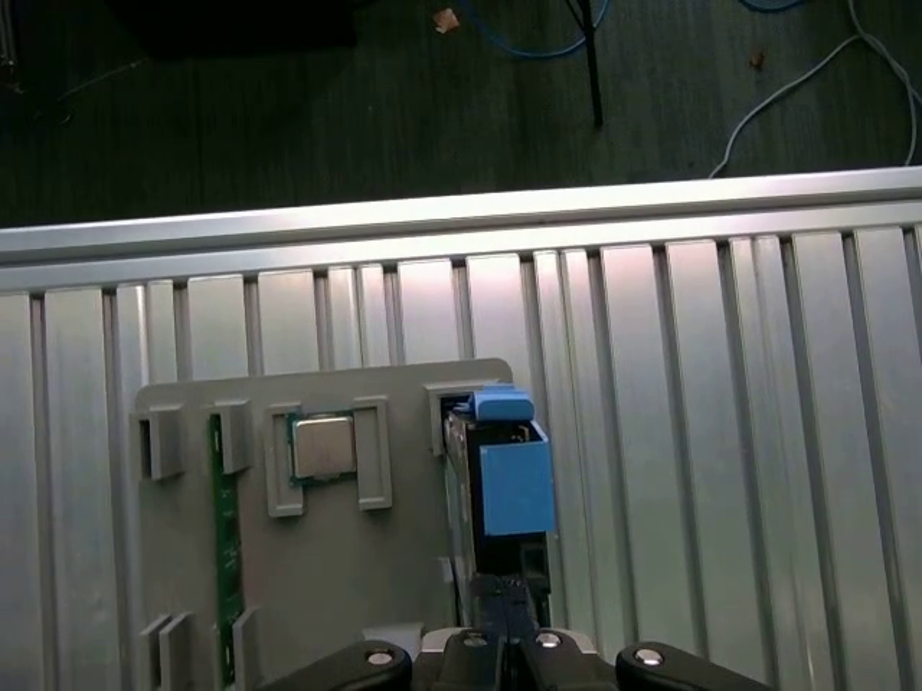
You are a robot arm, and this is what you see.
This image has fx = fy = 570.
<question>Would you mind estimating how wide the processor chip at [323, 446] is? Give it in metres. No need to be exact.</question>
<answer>My estimate is 0.03 m.</answer>
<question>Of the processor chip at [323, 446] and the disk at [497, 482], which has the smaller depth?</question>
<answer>The disk, by the look of it.</answer>
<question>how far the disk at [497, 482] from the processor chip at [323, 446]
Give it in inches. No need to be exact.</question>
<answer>Approximately 6 in.</answer>
